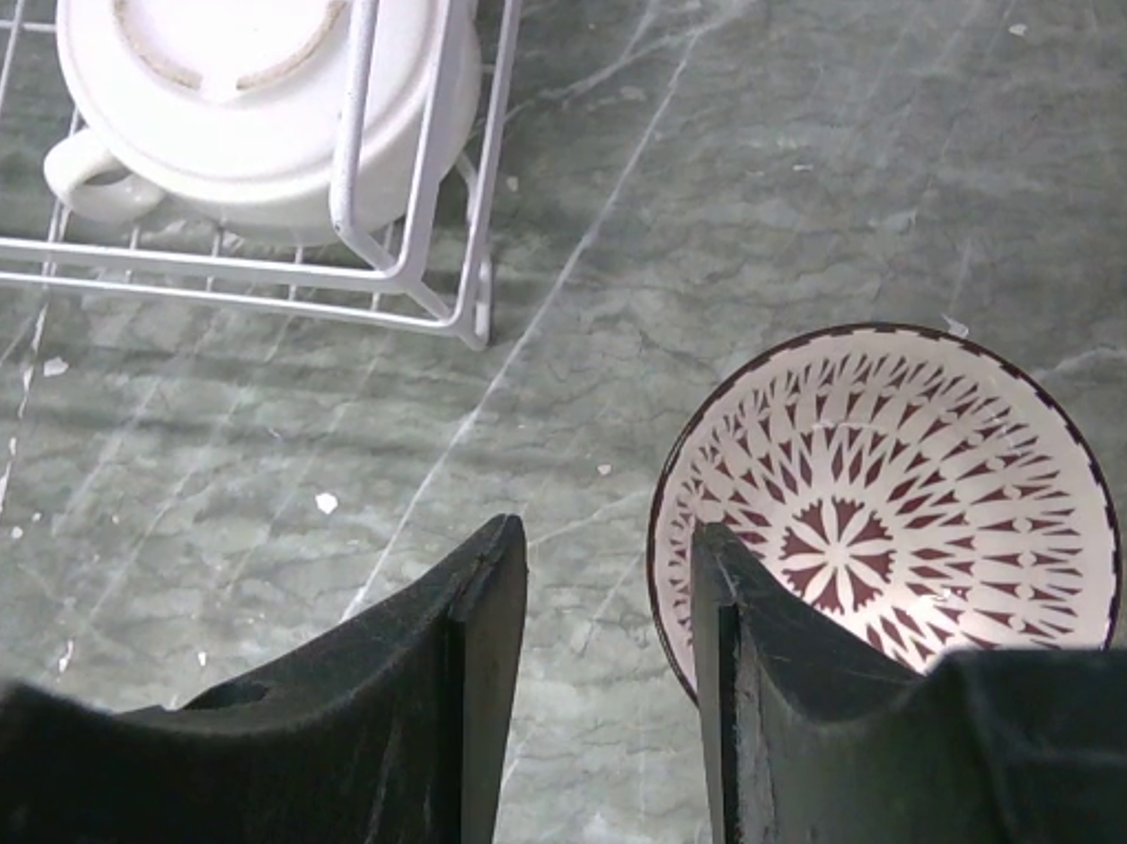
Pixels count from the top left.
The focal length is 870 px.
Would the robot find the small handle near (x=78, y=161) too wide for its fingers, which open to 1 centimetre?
yes
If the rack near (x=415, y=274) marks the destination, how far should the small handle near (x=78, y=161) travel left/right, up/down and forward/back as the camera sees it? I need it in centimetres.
9.8 centimetres to the right, 3.5 centimetres down, 2.3 centimetres back
